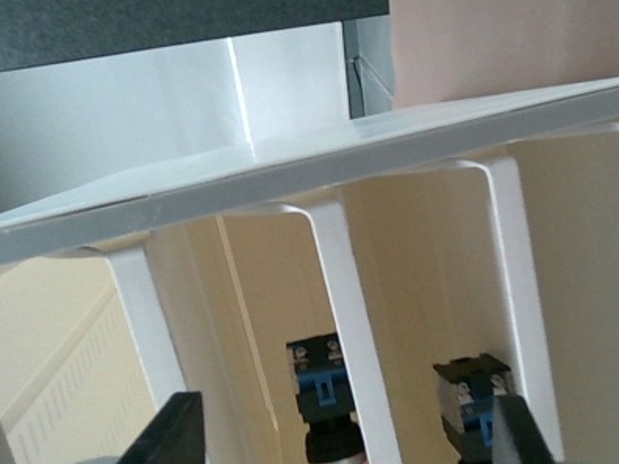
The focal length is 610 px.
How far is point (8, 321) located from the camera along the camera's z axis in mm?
250

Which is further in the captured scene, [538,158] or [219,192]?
[538,158]

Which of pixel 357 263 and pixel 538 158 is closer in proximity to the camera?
pixel 357 263

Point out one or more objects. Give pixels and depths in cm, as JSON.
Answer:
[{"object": "button", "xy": [330, 427], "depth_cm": 30.5}]

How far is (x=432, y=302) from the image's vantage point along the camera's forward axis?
29.1 centimetres

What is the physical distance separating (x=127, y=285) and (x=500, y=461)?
0.425 ft

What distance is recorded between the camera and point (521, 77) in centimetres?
37.6

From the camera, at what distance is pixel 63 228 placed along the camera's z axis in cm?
20.4

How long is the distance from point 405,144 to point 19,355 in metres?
0.174

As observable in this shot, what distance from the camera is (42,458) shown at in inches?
10.16

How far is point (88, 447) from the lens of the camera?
308 millimetres

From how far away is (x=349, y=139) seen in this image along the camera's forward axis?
22.1 cm

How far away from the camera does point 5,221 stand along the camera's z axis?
0.683 feet

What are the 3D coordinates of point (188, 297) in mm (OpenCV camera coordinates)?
(-48, 26, 251)

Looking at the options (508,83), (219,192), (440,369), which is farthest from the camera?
(508,83)

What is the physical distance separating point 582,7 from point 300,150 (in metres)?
0.188

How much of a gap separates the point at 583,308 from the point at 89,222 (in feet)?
0.786

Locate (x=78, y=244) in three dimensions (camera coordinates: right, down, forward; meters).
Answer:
(-0.074, 0.004, 0.206)
